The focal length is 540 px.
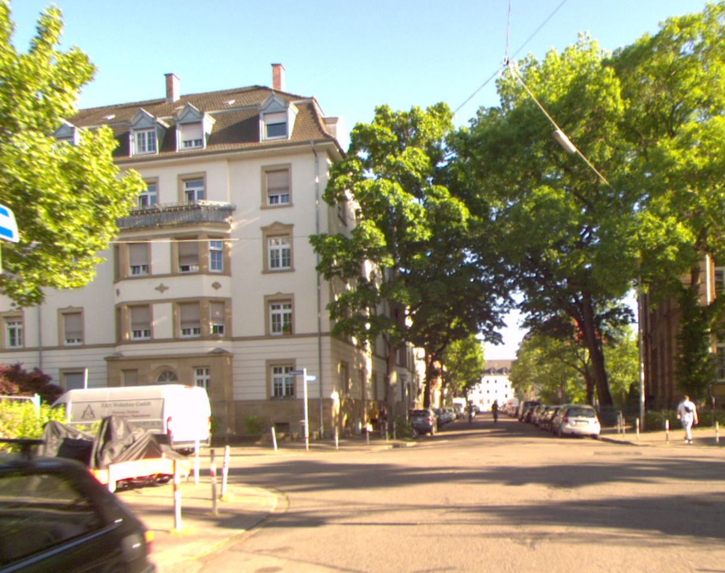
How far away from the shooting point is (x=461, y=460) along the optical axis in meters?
14.3

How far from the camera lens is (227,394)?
2769cm

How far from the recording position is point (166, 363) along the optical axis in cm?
2915

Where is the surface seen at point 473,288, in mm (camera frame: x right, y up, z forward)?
(5029, -14, 24284)

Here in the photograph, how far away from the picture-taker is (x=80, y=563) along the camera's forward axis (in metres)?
3.25

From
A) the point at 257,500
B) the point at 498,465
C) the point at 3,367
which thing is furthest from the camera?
the point at 3,367

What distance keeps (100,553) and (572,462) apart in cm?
1161

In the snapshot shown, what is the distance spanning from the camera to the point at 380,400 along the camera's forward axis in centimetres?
3696

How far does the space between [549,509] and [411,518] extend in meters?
2.08

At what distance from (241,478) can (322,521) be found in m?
6.15

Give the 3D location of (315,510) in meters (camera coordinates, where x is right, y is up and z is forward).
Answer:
(-0.80, -3.71, 8.89)

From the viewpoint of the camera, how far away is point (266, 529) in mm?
7854

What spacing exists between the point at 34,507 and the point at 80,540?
35 centimetres

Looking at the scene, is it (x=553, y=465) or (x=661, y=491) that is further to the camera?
(x=553, y=465)

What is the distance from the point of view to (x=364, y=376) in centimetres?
3321

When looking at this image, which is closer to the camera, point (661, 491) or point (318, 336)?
point (661, 491)

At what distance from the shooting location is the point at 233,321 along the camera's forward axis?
1139 inches

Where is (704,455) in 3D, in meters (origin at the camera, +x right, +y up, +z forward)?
(9.22, -4.34, 12.53)

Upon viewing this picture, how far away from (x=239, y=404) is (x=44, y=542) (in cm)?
2505

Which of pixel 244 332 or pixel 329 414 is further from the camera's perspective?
pixel 244 332

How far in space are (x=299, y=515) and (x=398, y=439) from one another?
56.2 feet

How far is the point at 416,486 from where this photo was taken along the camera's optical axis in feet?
34.0

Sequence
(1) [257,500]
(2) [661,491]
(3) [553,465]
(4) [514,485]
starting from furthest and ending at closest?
(3) [553,465] → (1) [257,500] → (4) [514,485] → (2) [661,491]
